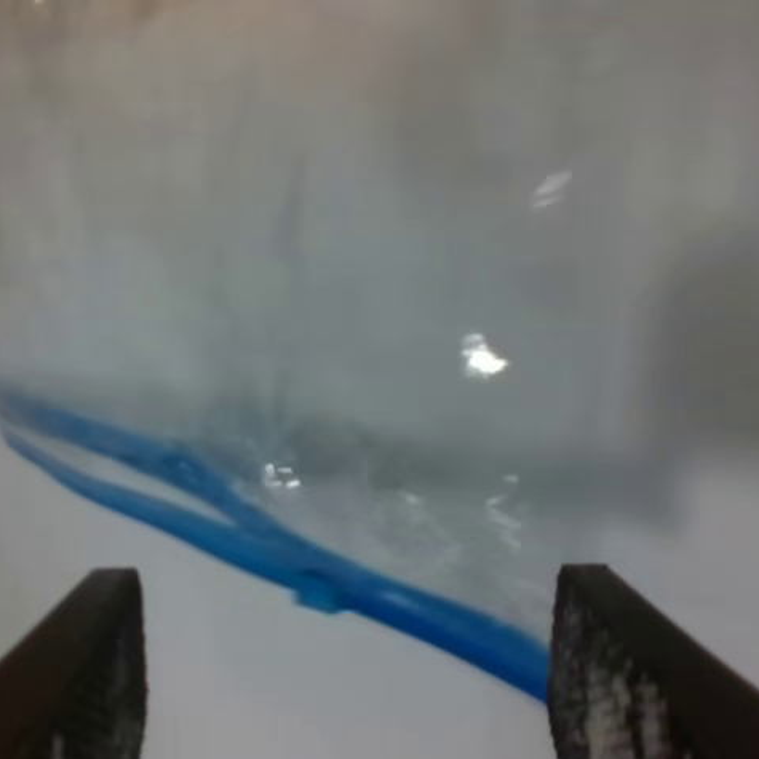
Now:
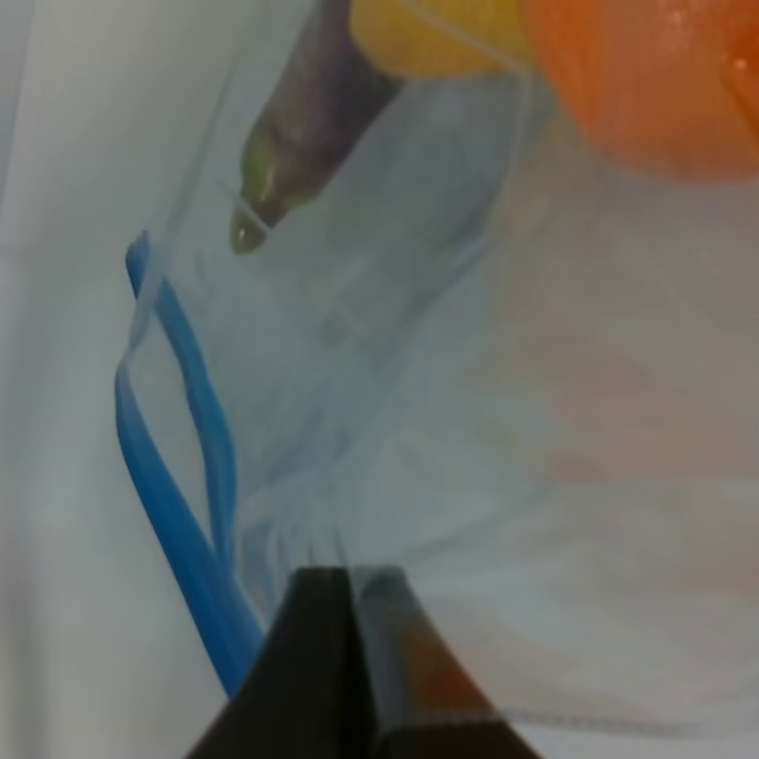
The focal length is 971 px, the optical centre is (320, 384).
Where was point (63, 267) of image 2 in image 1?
out of view
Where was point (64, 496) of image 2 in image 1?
out of view
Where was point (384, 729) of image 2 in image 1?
on the gripper
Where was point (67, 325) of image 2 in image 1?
out of view
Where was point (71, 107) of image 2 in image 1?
out of view
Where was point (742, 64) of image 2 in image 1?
out of view
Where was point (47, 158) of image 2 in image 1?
out of view
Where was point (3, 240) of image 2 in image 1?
out of view
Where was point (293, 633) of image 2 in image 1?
on the gripper
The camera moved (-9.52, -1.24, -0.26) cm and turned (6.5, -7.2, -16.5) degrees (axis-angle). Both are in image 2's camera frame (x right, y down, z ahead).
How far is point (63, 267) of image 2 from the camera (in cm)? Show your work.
In image 1: out of view, so can't triangulate
Estimated depth: about 60.0 cm
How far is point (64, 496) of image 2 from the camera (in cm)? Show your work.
In image 1: out of view, so can't triangulate
Estimated depth: about 55.0 cm
